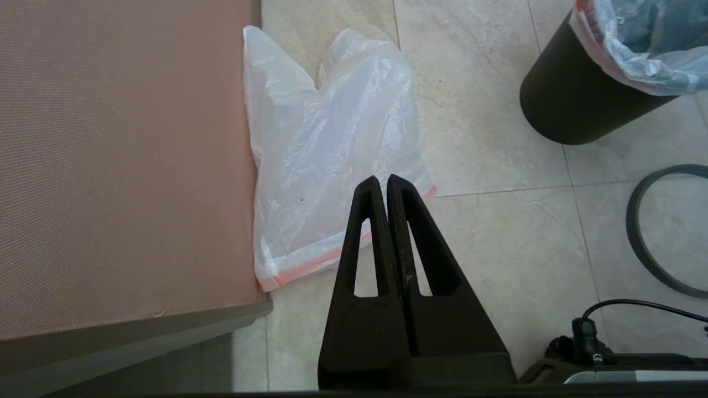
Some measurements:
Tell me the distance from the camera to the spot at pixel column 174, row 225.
0.347 m.
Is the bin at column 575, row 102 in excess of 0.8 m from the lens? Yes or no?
No.
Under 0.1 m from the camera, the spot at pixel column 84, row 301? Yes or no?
No.
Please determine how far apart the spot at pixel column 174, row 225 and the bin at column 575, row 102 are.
0.622 m.
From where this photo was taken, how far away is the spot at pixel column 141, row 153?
0.303 m.
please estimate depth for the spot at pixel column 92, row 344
0.238 m.
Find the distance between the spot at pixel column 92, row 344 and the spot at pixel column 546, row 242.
0.701 m.
